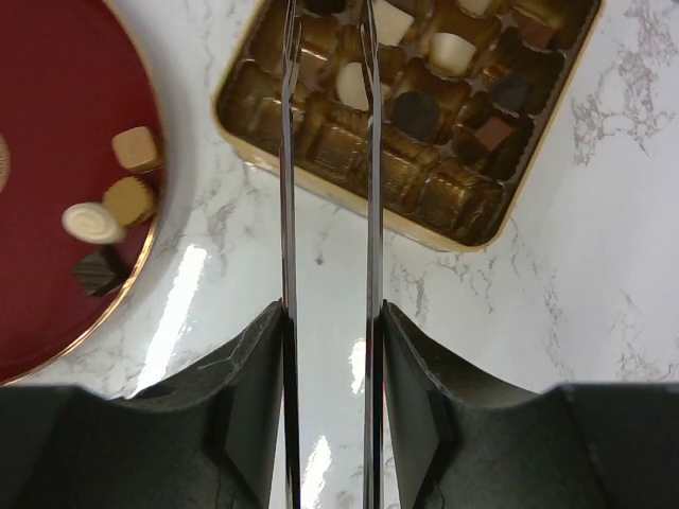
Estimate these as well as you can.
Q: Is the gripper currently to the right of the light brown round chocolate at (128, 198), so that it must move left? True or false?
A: true
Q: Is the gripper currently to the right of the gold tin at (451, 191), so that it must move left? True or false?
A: false
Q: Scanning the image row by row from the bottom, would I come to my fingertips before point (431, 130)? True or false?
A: true
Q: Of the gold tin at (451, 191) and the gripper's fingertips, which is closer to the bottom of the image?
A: the gripper's fingertips
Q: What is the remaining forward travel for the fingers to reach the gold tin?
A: ~138 millimeters
